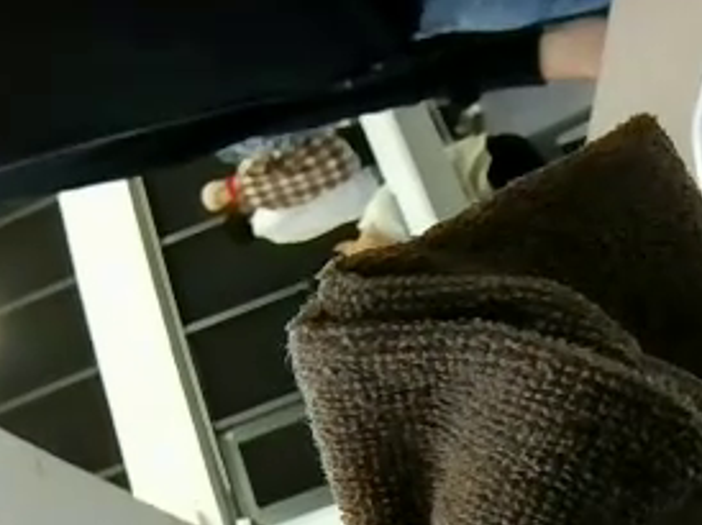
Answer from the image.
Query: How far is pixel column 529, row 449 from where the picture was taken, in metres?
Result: Roughly 0.11 m.
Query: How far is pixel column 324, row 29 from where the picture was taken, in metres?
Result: Roughly 0.65 m.
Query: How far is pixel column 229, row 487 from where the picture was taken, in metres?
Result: Roughly 5.91 m.
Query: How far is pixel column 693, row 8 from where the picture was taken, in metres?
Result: Roughly 0.44 m.
